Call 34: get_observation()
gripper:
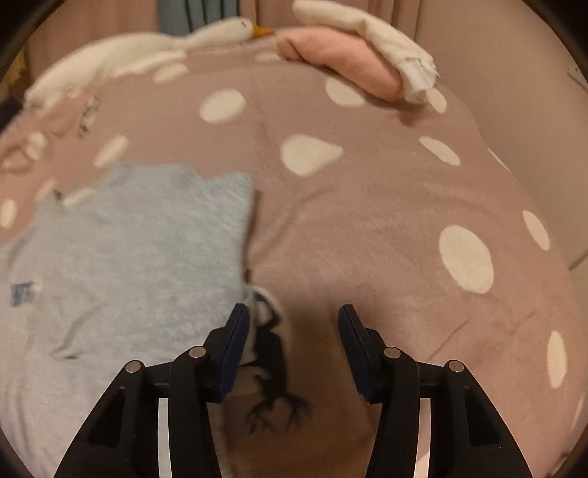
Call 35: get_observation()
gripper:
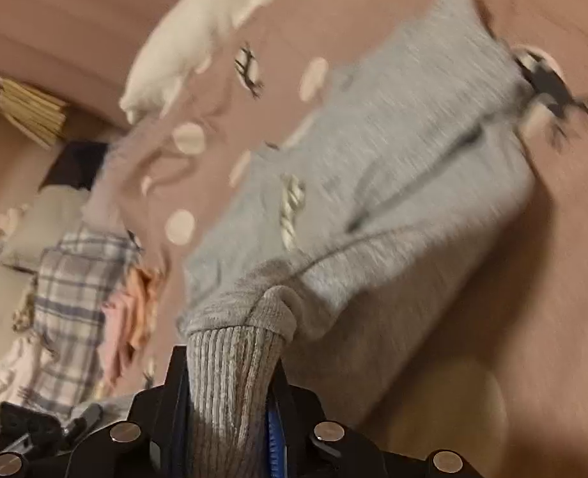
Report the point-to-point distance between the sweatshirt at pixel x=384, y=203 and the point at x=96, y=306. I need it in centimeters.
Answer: Going straight from the sweatshirt at pixel x=384, y=203 to the point at x=96, y=306 covers 99.6 cm.
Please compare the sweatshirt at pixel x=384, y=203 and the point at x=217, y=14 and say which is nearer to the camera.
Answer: Measured from the camera, the closer of the sweatshirt at pixel x=384, y=203 and the point at x=217, y=14 is the sweatshirt at pixel x=384, y=203.
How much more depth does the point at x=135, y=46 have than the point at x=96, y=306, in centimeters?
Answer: The extra depth of the point at x=135, y=46 over the point at x=96, y=306 is 39.3 cm.
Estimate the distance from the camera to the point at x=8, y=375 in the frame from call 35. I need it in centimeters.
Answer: The depth at the point at x=8, y=375 in the frame from call 35 is 87.9 cm.
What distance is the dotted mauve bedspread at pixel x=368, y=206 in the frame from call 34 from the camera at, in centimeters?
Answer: Measured from the camera, the dotted mauve bedspread at pixel x=368, y=206 in the frame from call 34 is 19.0 cm away.
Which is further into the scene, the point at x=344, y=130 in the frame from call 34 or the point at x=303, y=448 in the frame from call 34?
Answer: Of the point at x=344, y=130 in the frame from call 34 and the point at x=303, y=448 in the frame from call 34, the one sitting further away is the point at x=344, y=130 in the frame from call 34.
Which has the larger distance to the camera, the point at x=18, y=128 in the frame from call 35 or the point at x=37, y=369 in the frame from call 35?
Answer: Measured from the camera, the farther of the point at x=18, y=128 in the frame from call 35 and the point at x=37, y=369 in the frame from call 35 is the point at x=18, y=128 in the frame from call 35.
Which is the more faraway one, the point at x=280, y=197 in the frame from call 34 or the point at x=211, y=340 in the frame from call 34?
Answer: From the camera's viewpoint, the farther of the point at x=280, y=197 in the frame from call 34 and the point at x=211, y=340 in the frame from call 34 is the point at x=280, y=197 in the frame from call 34.
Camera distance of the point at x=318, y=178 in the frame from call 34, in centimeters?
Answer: By my estimate, the point at x=318, y=178 in the frame from call 34 is 20.5 cm from the camera.
